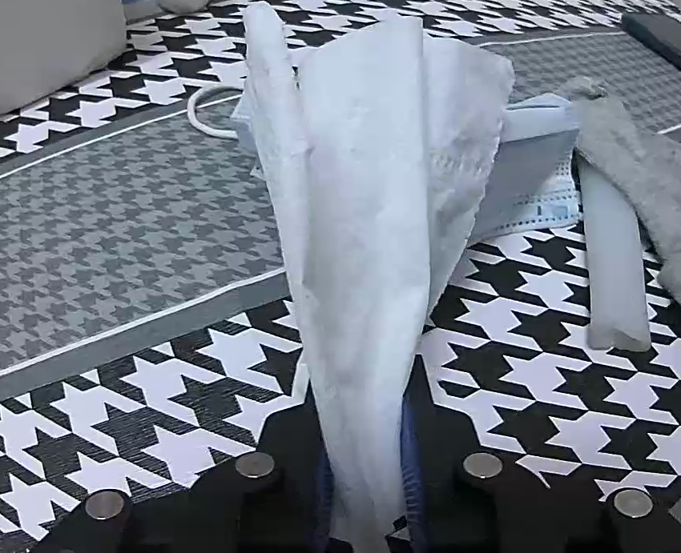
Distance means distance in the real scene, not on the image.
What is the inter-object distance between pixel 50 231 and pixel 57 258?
0.015 m

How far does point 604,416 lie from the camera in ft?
0.409

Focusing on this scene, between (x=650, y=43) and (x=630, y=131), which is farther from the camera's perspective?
(x=650, y=43)

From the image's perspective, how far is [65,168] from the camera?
184 mm

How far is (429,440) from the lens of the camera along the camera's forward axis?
0.089 meters

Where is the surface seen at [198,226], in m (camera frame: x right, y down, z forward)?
(-0.049, -0.017, 0.165)

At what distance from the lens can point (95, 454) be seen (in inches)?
4.56

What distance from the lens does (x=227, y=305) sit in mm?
147

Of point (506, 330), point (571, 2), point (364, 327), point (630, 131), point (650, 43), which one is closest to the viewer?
point (364, 327)

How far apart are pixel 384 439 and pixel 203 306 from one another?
0.244 feet

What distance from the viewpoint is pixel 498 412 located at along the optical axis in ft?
0.417

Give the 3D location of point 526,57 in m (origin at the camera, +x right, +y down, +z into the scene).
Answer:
(0.107, -0.126, 0.250)

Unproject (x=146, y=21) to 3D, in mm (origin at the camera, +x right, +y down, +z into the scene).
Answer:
(-130, -164, 274)

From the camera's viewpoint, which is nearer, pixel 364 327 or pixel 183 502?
pixel 183 502

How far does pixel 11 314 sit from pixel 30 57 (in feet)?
0.468

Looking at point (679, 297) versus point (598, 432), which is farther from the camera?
point (679, 297)

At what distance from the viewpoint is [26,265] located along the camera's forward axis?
15.3 centimetres

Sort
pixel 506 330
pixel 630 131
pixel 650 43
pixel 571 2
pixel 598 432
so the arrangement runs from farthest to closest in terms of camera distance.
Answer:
pixel 571 2 → pixel 650 43 → pixel 630 131 → pixel 506 330 → pixel 598 432

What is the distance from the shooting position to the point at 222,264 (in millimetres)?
156

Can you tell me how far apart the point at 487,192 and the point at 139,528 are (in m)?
0.132

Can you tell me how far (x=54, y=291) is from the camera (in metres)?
0.147

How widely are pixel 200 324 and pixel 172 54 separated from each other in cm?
17.7

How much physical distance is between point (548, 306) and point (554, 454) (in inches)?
1.95
